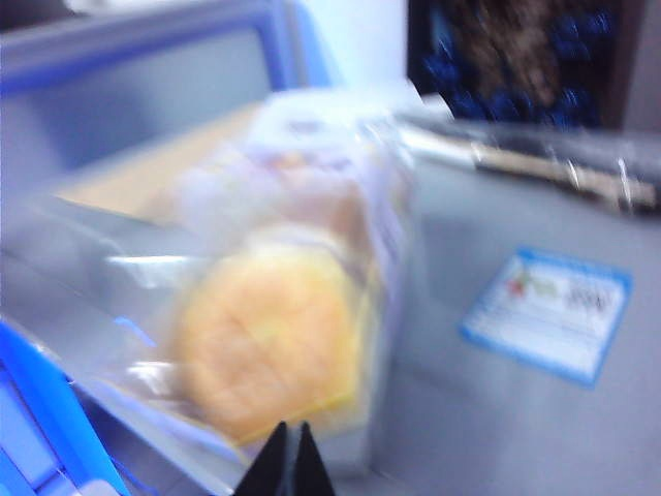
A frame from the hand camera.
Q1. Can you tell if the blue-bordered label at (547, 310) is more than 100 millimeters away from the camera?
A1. yep

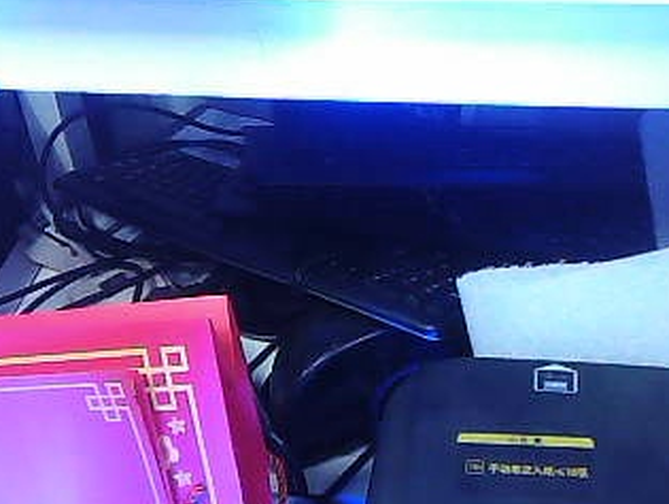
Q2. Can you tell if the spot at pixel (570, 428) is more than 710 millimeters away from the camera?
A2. nope

